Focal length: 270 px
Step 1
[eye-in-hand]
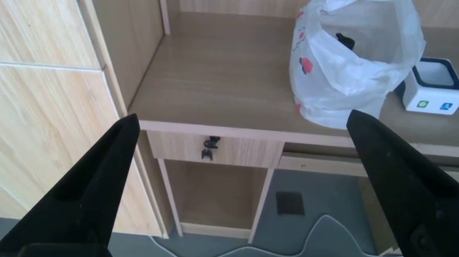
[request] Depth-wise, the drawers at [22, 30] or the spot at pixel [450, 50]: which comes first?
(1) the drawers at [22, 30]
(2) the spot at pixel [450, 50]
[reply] 1
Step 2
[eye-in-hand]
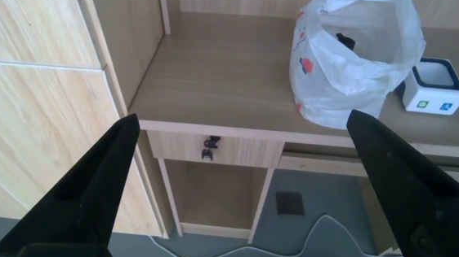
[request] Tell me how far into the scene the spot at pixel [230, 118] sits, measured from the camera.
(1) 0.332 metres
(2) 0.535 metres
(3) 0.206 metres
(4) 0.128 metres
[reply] 2
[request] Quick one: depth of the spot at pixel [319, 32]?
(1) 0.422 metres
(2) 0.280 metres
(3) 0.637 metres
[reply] 1
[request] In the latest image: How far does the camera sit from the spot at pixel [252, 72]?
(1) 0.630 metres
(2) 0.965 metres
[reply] 1
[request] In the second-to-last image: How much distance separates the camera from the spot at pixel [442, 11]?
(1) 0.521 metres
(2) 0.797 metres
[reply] 2
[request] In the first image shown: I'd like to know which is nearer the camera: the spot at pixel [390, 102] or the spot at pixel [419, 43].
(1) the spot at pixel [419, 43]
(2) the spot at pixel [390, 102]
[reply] 1
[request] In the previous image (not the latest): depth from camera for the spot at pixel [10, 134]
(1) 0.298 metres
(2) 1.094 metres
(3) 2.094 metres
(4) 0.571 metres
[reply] 4
